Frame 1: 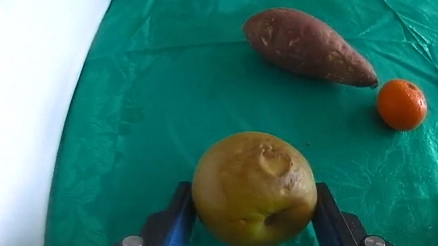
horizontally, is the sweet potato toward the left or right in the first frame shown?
right
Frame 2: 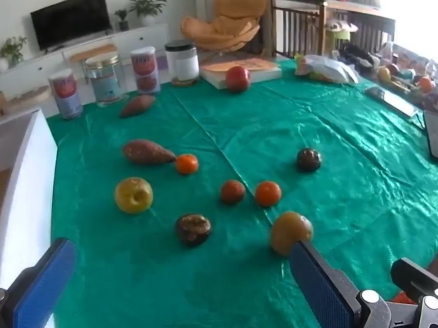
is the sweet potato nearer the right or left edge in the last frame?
left
